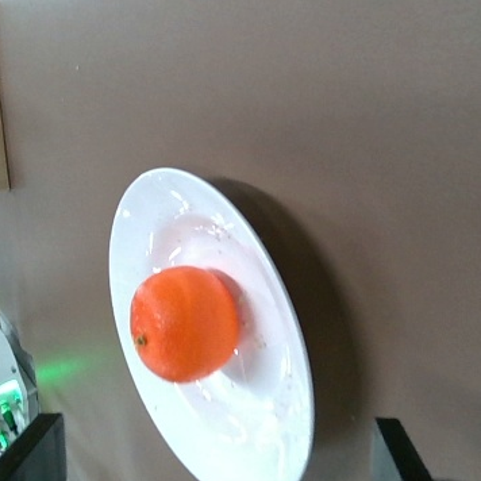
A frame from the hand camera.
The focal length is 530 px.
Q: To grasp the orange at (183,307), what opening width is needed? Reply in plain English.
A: It measures about 6.7 cm.
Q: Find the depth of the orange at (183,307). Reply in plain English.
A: Maybe 31.1 cm.
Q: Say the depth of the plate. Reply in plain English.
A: It's roughly 36.1 cm from the lens.
